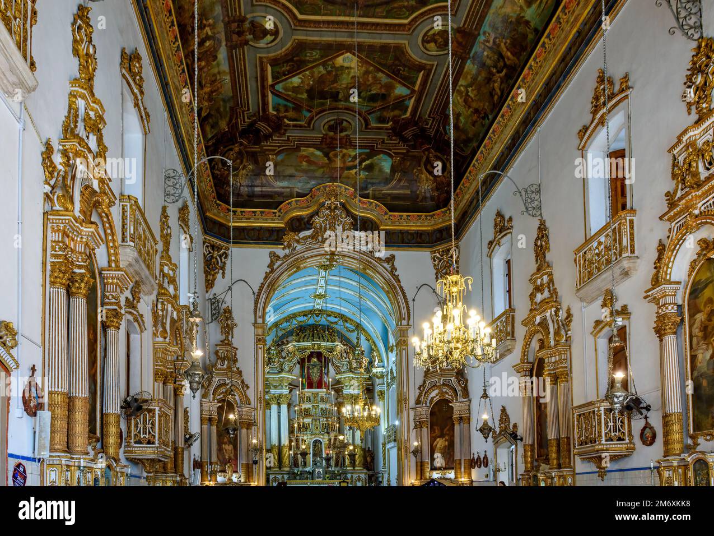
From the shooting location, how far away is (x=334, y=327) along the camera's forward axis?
142 ft

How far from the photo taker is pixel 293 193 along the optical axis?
25.9 metres

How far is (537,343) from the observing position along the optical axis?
1728 cm

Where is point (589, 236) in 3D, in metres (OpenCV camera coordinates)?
(4.20, -0.57, 14.22)

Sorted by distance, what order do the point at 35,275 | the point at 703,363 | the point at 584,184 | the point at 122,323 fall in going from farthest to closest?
the point at 584,184 → the point at 122,323 → the point at 703,363 → the point at 35,275

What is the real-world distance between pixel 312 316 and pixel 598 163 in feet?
91.0

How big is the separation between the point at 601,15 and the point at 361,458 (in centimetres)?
3215

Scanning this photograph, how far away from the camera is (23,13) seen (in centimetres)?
717

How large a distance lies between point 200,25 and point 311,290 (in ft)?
66.1

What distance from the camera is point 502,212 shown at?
20403mm

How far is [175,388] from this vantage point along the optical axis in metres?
16.7

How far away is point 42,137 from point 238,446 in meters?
17.8

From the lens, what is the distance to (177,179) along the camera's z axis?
1725 centimetres

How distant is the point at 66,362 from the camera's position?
8.74 metres

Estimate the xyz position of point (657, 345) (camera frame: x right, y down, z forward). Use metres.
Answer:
(4.31, 1.11, 11.30)

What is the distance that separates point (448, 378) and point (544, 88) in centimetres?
1057

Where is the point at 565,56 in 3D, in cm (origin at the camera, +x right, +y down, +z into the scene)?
(417, -421, 1573)

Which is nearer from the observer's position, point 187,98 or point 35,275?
point 35,275

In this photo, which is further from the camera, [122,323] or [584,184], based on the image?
[584,184]

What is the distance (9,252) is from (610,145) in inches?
420

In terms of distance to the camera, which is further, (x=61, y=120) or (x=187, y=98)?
(x=187, y=98)

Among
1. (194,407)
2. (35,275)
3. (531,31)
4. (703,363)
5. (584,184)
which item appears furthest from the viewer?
(194,407)

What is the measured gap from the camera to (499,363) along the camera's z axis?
2072 cm
